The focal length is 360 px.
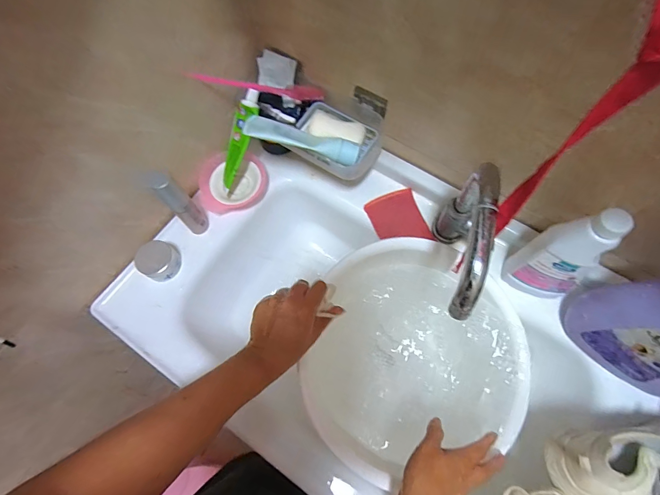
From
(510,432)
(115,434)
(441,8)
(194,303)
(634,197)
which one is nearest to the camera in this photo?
(115,434)

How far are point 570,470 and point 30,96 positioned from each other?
0.725 m

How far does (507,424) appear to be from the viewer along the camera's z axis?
52.4 cm

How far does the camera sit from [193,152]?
1.901 feet

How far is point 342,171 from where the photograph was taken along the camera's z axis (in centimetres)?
54.4

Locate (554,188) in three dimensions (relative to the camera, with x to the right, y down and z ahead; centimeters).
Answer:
(30.0, -7.8, 47.9)

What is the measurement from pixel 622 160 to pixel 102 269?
701mm

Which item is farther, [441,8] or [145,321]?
[145,321]

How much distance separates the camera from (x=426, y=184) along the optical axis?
61.3 cm

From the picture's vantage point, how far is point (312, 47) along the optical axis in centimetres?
53.9

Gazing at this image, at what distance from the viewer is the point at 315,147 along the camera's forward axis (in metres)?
0.536

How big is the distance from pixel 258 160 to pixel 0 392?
52.1cm

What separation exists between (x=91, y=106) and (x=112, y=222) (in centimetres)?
17.1

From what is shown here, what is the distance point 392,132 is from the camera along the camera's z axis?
579 mm

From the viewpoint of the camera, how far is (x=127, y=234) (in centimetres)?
55.7

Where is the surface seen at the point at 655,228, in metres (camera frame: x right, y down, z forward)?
(0.393, -0.022, 0.433)

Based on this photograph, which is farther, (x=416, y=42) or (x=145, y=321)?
(x=145, y=321)

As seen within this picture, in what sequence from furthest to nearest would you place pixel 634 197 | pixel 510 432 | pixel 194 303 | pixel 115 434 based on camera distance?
pixel 194 303 → pixel 510 432 → pixel 634 197 → pixel 115 434

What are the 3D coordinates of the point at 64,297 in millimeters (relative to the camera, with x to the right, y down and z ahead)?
(-383, 72, 517)

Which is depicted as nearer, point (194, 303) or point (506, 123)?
point (506, 123)

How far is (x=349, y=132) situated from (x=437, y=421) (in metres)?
0.440

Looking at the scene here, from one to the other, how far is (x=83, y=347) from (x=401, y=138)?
2.108 feet

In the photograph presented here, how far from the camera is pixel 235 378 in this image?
399mm
